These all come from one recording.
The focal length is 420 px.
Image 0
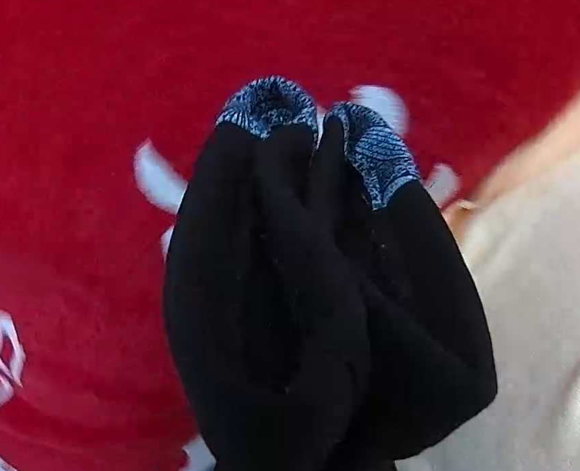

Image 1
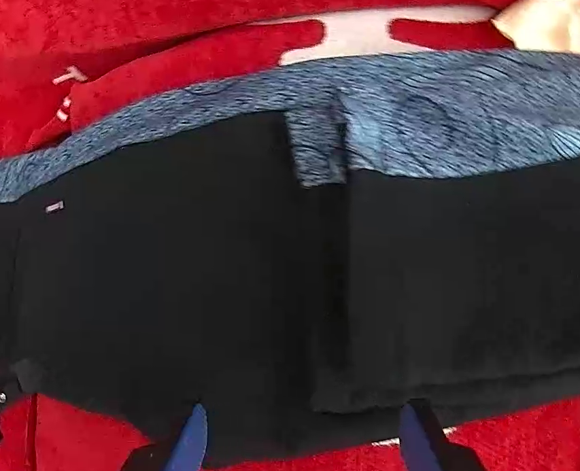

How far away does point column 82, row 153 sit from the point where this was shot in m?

0.263 m

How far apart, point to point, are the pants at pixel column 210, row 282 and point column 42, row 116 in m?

0.272 m

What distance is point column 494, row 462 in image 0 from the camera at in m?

0.193 m

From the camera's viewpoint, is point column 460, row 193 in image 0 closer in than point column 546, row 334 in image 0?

No

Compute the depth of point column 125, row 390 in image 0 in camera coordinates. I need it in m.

0.343 m

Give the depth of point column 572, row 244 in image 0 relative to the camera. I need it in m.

0.208 m

